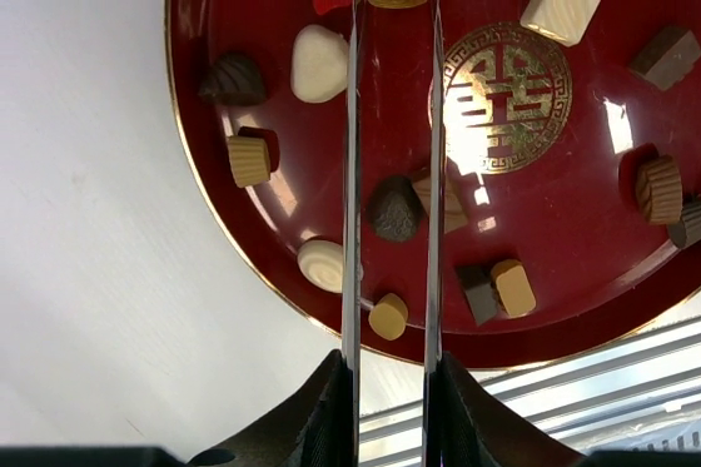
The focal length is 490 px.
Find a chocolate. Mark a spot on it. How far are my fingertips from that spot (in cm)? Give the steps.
Where the fingertips would meet: at (390, 363), depth ≈ 14.9 cm
Chocolate: at (664, 63), depth ≈ 21.2 cm
Forward = object depth - fingertip depth = 21.2 - 14.9 = 6.3 cm
Right of the fingertips ≈ 11.8 cm
Down from the fingertips ≈ -12.3 cm
Straight-line distance = √(forward² + right² + down²) = √(6.3² + 11.8² + (-12.3)²) = 18.2 cm
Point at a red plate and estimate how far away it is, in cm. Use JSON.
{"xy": [546, 197], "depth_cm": 26.4}
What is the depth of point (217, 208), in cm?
24.4
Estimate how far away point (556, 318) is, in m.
0.30
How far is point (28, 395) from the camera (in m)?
0.34
